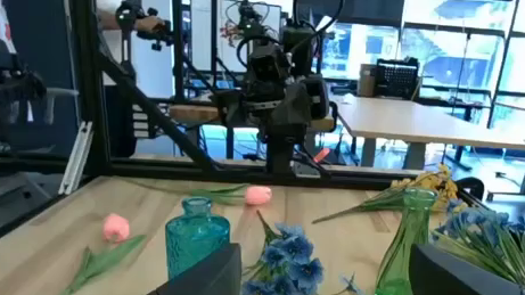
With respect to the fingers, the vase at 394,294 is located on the right.
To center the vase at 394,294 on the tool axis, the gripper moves 9.1 centimeters to the right and 17.8 centimeters down.
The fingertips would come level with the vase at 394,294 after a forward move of 23.8 centimeters.
